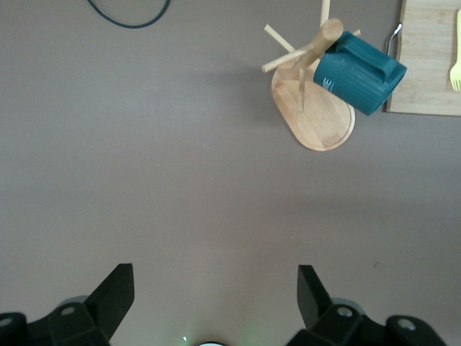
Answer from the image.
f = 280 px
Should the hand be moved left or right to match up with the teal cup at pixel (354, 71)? Right.
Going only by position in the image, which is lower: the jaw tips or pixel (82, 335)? Pixel (82, 335).
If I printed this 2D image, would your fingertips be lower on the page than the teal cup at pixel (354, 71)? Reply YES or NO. YES.
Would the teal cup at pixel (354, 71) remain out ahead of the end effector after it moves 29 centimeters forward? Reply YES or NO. NO.
